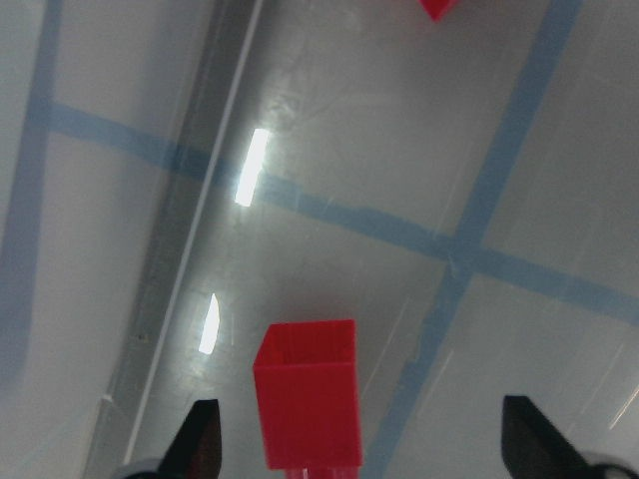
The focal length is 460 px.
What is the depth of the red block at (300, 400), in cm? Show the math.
Physical size ≈ 3.0 cm
Edge pixels: (258, 403), (358, 398)
Size in pixels = √((358 - 258)² + (403 - 398)²) = 100 px
Distance from the camera = focal length · physical size / size in pixels = 460 · 3.0 / 100 = 13.8 cm
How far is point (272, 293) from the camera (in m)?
0.169
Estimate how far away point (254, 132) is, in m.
0.155
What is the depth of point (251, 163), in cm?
15.7
